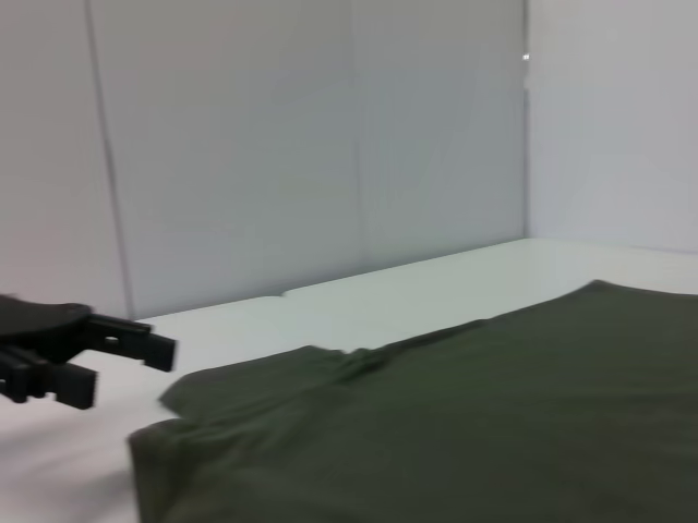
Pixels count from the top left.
sensor-to-spot at pixel x=466, y=165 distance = 121.6 cm
lens-to-spot at pixel x=486, y=507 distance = 37.9 cm
the spot at pixel x=616, y=256 depth from viewpoint = 111.9 cm
